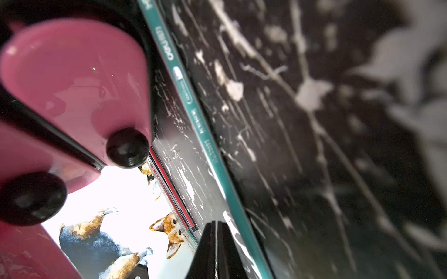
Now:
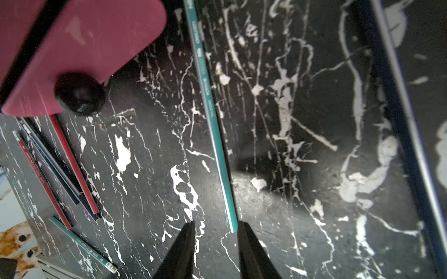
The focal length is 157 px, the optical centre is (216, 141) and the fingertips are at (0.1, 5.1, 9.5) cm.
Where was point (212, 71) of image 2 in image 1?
[213, 81]
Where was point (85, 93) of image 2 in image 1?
[127, 147]
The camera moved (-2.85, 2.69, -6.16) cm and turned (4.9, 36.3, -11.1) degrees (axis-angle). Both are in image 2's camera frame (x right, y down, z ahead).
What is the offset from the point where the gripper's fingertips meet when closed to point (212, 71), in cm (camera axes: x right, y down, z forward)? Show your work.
Match in image 1: (213, 81)
Lens distortion: small
Corrected for the turn = (213, 81) rotated by (-4.9, -36.3, 11.1) degrees = (113, 75)
Disparity in x = 113 − 212 = -99 px
Pixels from centre = 113 − 216 = -103 px
Depth = (focal length × move right − pixels from centre × move ahead) / disparity = (157 × (-2.85) − (-103) × (-6.16)) / (-99) = (-447.45 − 634.48) / (-99) = -1081.93 / (-99) = 10.9 cm
Right of the camera ≈ -0.3 cm
Down from the camera ≈ -4.6 cm
Offset = (right, down, depth) − fingertips = (-0.3, -4.6, 10.9) − (0.1, 5.1, 9.5) = (-0.4, -9.7, 1.4) cm
If I closed now, would that point be between the fingertips? no
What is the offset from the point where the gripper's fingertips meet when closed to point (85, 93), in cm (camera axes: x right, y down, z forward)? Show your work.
Match in image 1: (127, 147)
Lens distortion: small
Corrected for the turn = (127, 147) rotated by (-4.9, -36.3, 11.1) degrees = (-135, 121)
Disparity in x = -135 − 85 = -220 px
Pixels from centre = -135 − 216 = -351 px
Depth = (focal length × move right − pixels from centre × move ahead) / disparity = (157 × (-2.85) − (-351) × (-6.16)) / (-220) = (-447.45 − 2162.16) / (-220) = -2609.61 / (-220) = 11.9 cm
Right of the camera ≈ -10.0 cm
Down from the camera ≈ -3.4 cm
Offset = (right, down, depth) − fingertips = (-10.0, -3.4, 11.9) − (0.1, 5.1, 9.5) = (-10.1, -8.5, 2.4) cm
If I closed now, would that point be between the fingertips? no
